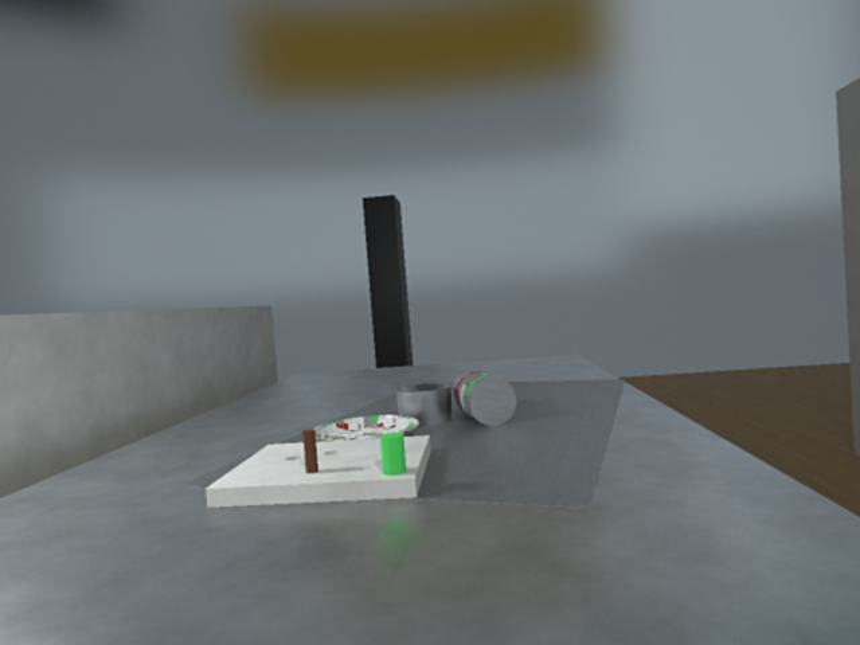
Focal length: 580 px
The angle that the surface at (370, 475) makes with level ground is 2°.
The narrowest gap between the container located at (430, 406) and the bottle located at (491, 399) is 0.6 cm.
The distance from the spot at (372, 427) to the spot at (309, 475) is 27.0 cm.
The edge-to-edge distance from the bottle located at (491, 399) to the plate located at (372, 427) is 7.2 cm.
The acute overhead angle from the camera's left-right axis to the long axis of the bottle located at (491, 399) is 79°.
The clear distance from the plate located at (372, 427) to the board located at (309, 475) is 0.8 cm.
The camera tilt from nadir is 88°.
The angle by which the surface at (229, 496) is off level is 90°.
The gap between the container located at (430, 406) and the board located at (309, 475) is 13.7 cm.
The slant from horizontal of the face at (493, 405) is 90°.
